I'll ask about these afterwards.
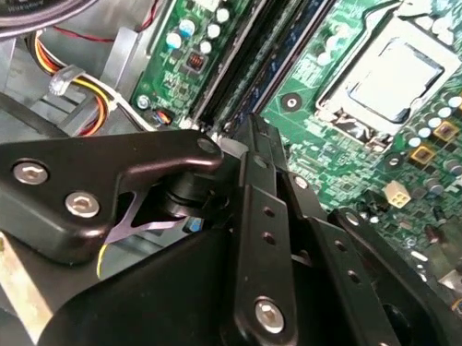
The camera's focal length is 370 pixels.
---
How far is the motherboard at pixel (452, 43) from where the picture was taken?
Close to 0.181 m.
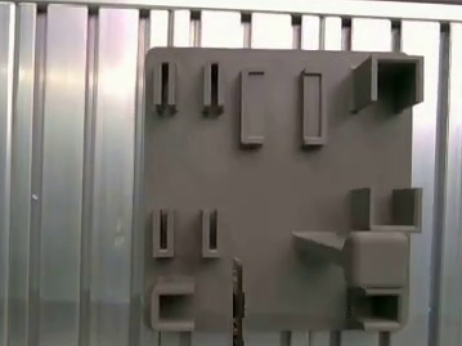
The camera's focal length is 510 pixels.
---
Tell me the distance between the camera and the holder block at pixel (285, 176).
It's about 0.396 m away.
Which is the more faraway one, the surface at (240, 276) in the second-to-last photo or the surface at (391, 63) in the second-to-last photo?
The farther one is the surface at (391, 63) in the second-to-last photo.
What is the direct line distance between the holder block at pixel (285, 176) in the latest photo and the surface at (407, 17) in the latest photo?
Somewhere around 0.161 m.
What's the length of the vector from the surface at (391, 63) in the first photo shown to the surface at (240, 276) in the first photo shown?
About 0.159 m.
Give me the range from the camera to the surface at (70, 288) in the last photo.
Somewhere near 0.384 m.
